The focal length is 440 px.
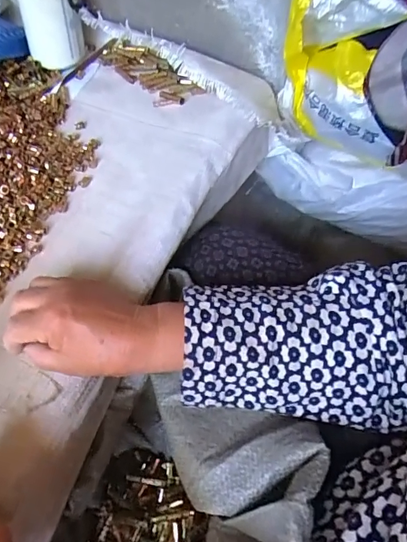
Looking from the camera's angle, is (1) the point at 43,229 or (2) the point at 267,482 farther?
(1) the point at 43,229

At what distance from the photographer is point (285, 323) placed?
1.148ft

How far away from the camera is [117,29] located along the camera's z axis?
0.493m

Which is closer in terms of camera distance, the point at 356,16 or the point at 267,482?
the point at 267,482

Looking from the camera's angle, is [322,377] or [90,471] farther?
[90,471]

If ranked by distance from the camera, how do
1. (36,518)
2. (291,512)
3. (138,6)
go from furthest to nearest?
(138,6) > (36,518) > (291,512)

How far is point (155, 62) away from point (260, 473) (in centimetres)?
46.1

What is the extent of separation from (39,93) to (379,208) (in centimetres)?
45.5

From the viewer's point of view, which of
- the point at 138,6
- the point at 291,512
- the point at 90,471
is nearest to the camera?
the point at 291,512

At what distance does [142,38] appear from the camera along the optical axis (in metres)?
0.488

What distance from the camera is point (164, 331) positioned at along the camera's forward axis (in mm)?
338

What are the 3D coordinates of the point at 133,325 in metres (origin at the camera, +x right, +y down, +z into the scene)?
(-0.055, 0.040, 0.339)

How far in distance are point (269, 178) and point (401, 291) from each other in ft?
1.027

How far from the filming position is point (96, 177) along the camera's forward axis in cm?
46.3

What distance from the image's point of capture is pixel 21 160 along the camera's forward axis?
1.456ft

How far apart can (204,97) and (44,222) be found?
0.779ft

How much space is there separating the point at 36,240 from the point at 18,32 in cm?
29.1

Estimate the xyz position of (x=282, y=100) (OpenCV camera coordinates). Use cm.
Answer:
(10.1, -22.1, 55.3)

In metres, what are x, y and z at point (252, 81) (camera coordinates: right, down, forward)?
(0.060, -0.232, 0.516)

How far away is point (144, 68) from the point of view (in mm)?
528

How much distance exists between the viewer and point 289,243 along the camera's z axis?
69.5cm

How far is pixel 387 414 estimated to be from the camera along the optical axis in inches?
14.54

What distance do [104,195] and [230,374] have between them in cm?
22.8
